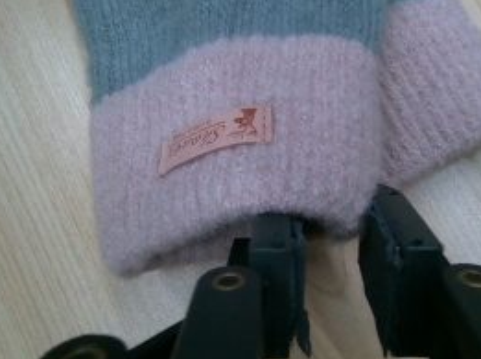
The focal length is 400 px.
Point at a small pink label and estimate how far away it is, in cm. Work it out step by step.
Position in the image: (216, 138)
Edges: (160, 152), (271, 118)
Span in pixels = sqrt((271 - 160)**2 + (152 - 118)**2) = 116 px
True span ~ 2.9 cm
Depth = focal length * true span / span in pixels = 400 * 2.9 / 116 = 10.0 cm
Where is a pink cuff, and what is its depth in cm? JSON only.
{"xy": [244, 168], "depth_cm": 9.0}
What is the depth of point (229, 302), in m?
0.064
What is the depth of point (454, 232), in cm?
12.9
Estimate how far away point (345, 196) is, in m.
0.085
